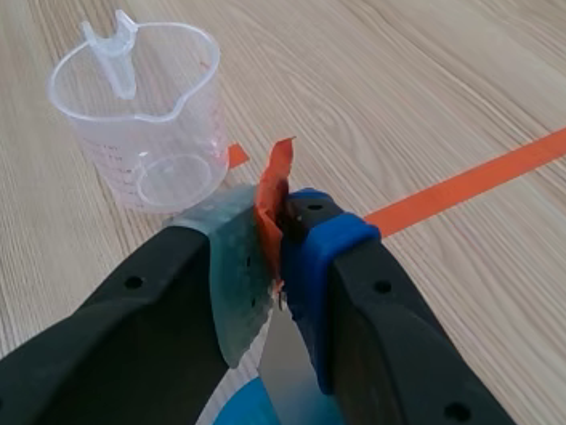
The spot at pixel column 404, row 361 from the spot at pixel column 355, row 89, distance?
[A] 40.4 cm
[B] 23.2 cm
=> [A] 40.4 cm
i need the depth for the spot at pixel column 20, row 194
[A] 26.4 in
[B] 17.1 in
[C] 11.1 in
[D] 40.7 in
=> [B] 17.1 in
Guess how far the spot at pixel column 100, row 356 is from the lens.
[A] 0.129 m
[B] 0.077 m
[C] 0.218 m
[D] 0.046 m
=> [B] 0.077 m
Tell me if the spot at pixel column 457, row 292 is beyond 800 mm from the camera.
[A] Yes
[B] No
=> [B] No
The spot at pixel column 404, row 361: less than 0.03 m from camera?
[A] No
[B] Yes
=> [A] No
